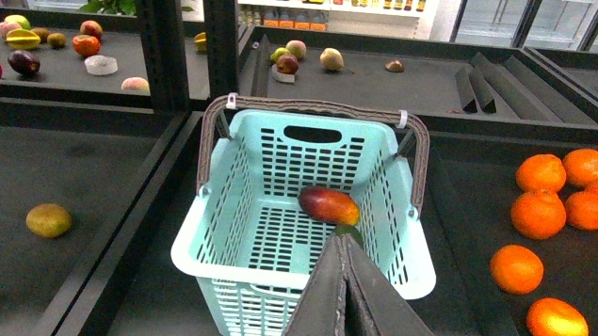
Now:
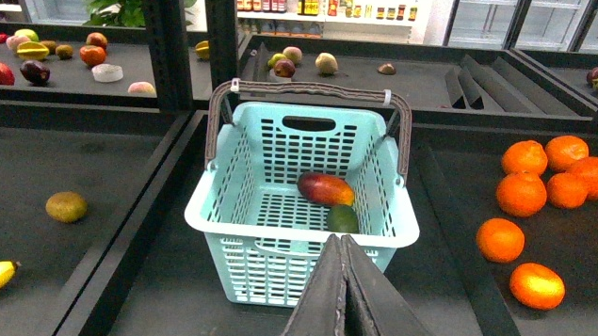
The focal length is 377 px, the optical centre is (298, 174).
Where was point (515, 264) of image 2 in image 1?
[533, 295]
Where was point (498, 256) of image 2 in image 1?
[514, 287]
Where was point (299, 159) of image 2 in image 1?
[301, 171]
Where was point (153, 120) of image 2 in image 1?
[147, 122]
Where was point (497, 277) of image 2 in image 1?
[513, 310]
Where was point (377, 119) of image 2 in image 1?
[387, 132]
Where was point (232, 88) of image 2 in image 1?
[228, 104]
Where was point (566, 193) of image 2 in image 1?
[586, 214]
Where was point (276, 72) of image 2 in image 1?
[278, 67]
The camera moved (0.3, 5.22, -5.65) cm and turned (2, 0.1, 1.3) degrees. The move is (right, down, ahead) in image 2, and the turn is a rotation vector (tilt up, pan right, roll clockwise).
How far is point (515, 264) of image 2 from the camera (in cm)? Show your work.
Same point in image 1: (533, 295)
Lens distortion: small
With the camera's turn undone = (533, 295) rotated by (-2, -0.1, -1.3) degrees = (538, 304)
Shift in y = 304 − 264 = 40 px
Pixels from centre = 304 − 174 = 130 px
Depth = (focal length × move down − pixels from centre × move ahead) / shift = (377 × 5.22 − 130 × (-5.65)) / 40 = (1967.94 − (-734.5)) / 40 = 2702.44 / 40 = 67.6 cm
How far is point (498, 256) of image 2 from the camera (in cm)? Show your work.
Same point in image 1: (514, 287)
Lens distortion: small
With the camera's turn undone = (514, 287) rotated by (-2, -0.1, -1.3) degrees = (518, 296)
Shift in y = 296 − 256 = 40 px
Pixels from centre = 296 − 174 = 122 px
Depth = (focal length × move down − pixels from centre × move ahead) / shift = (377 × 5.22 − 122 × (-5.65)) / 40 = (1967.94 − (-689.3)) / 40 = 2657.24 / 40 = 66.4 cm
